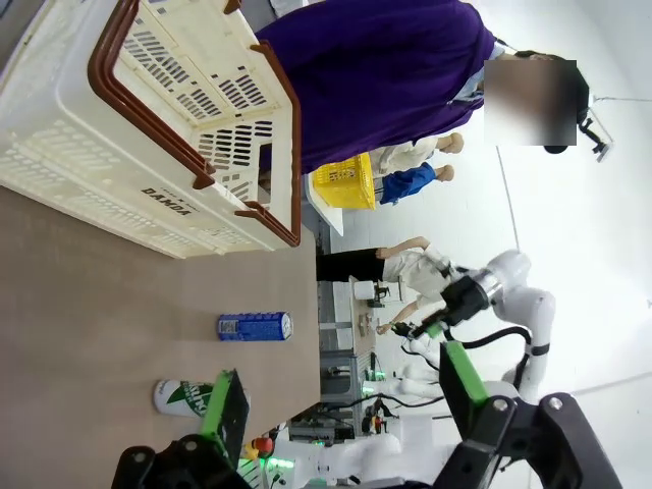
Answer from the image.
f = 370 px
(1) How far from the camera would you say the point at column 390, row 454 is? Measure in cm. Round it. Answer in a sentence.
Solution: It's roughly 90 cm from the lens.
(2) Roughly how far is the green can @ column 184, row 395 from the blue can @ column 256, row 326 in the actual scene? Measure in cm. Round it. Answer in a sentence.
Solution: I get 18 cm.
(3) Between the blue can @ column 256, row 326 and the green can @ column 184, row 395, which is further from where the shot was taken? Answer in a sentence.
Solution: The blue can is farther.
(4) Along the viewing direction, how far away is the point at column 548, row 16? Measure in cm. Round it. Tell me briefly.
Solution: Estimated at 304 cm.
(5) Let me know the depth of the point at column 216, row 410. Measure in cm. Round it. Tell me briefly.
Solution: Roughly 11 cm from the viewpoint.
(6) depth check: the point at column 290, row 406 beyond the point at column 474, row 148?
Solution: No
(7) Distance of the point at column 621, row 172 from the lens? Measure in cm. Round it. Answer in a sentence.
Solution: It's 273 cm away.
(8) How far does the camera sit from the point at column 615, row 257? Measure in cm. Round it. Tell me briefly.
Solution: 273 cm.
